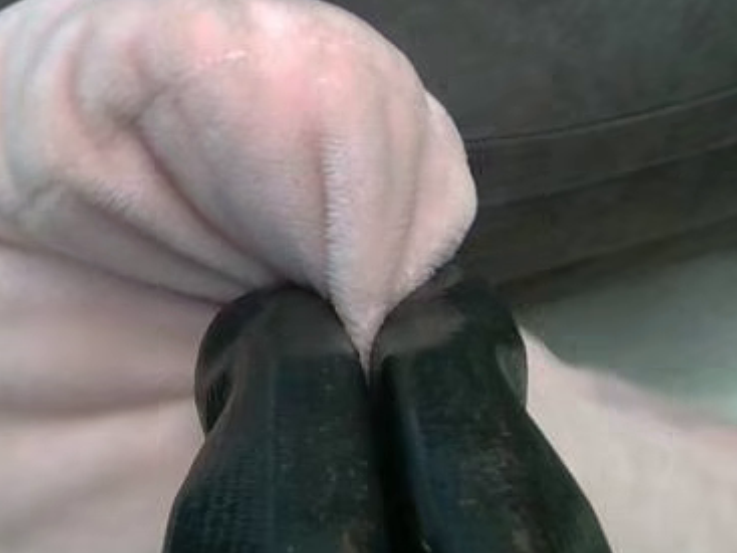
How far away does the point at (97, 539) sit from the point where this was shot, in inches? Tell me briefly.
Estimated at 4.6 inches.
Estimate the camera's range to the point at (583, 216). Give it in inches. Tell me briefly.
I'd say 20.9 inches.
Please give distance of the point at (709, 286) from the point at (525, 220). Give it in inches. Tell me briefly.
Estimated: 18.3 inches.
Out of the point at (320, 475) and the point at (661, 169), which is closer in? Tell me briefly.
The point at (320, 475) is closer.
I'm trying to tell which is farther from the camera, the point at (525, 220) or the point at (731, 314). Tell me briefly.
Probably the point at (731, 314).
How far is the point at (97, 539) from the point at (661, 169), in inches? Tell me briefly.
About 18.5 inches apart.
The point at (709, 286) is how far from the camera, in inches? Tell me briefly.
It's 35.2 inches away.
